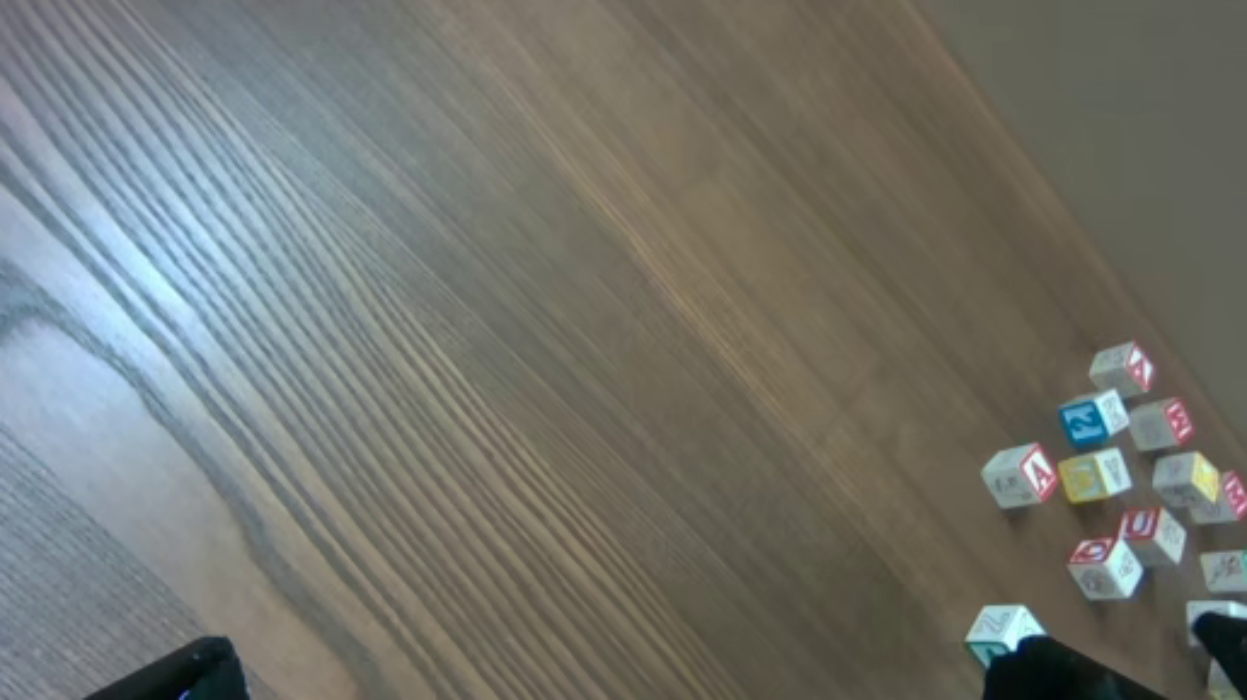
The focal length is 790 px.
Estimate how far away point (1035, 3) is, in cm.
57.5
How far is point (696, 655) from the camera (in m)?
0.391
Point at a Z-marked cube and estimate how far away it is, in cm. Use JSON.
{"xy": [1020, 471], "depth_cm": 50.0}
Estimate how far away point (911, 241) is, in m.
0.549
